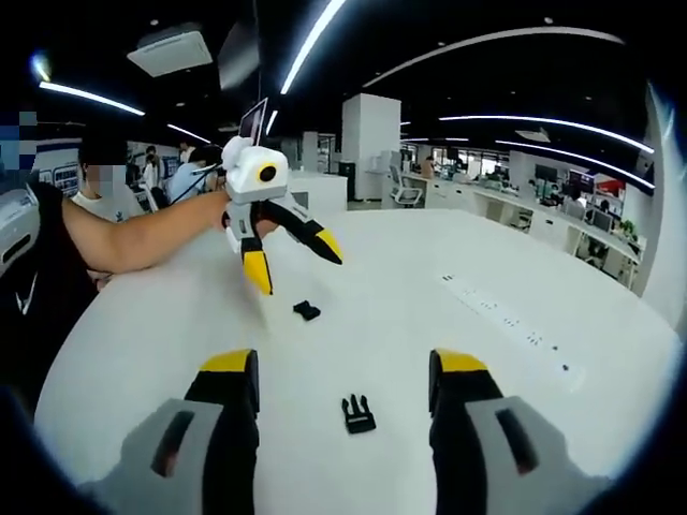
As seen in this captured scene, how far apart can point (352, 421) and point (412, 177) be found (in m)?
3.436

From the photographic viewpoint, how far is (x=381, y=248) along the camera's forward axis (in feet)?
1.457

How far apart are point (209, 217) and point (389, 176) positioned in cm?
366.3

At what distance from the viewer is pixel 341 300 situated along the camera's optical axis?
0.912 feet

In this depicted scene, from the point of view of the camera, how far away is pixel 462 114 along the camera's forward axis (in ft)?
12.653

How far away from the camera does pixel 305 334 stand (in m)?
0.221

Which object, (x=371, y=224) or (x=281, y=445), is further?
(x=371, y=224)

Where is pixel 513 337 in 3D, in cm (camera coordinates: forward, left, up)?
(19.6, -19.8, -9.3)

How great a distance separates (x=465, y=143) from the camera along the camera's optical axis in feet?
14.762

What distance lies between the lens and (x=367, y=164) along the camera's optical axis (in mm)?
4450

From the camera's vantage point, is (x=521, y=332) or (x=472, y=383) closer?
(x=472, y=383)

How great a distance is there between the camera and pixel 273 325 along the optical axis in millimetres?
230

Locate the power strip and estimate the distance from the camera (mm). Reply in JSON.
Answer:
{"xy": [511, 325], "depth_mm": 216}

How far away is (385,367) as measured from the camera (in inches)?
7.15

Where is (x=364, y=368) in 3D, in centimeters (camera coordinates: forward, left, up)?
(18.1, -1.9, -9.7)

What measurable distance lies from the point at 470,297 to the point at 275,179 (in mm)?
308

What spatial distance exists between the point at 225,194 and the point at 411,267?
1.043ft

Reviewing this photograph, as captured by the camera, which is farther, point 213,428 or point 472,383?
point 472,383
